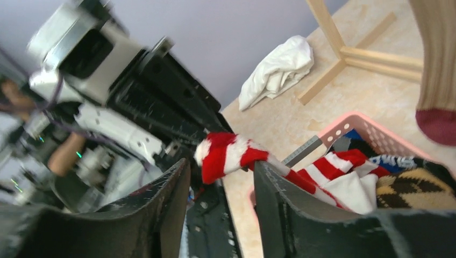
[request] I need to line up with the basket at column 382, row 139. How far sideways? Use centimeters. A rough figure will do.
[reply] right: 21
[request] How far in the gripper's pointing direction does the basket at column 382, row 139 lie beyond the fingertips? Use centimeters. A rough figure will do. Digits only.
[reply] 11
